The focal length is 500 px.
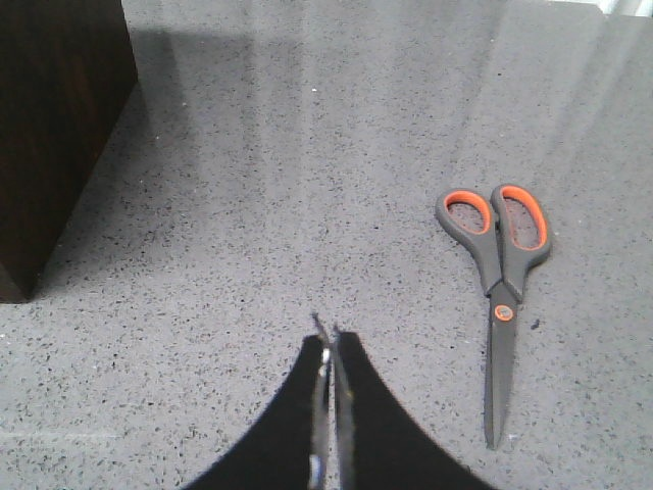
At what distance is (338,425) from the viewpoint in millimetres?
98

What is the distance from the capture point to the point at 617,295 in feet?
1.069

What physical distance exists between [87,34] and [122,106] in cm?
8.2

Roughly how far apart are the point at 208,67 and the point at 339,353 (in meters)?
0.440

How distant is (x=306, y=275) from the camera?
322mm

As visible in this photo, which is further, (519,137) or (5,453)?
(519,137)

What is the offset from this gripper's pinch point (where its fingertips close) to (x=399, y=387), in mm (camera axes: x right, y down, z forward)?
(37, 52, 157)

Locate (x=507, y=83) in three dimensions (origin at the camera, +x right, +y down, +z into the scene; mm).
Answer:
(176, -149, 498)

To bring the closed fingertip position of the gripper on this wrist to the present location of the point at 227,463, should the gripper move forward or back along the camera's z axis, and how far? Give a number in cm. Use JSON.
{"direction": "back", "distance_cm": 5.0}

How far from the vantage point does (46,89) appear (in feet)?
0.985

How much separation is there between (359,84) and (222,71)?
0.131 metres

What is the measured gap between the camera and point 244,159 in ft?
1.297

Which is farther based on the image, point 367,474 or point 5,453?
point 5,453

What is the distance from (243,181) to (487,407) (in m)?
0.228

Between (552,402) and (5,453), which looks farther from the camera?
(552,402)

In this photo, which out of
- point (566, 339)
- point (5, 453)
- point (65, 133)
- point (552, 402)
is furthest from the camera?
point (65, 133)

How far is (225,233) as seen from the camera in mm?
342

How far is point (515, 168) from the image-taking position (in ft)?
1.337

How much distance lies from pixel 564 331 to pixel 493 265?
0.185 feet

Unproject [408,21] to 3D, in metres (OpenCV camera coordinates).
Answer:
(0.090, -0.243, 0.576)

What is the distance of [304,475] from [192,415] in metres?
0.213

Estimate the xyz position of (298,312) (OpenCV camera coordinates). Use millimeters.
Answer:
(-19, 48, 302)

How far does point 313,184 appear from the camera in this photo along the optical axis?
0.381 m

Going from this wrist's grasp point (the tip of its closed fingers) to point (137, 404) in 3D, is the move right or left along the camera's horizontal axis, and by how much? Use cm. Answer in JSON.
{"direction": "left", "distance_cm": 10.0}

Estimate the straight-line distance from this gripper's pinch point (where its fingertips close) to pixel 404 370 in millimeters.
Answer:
175

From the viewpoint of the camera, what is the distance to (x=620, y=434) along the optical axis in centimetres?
26.4

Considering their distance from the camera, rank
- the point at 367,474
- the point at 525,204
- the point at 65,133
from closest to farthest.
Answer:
the point at 367,474 → the point at 65,133 → the point at 525,204
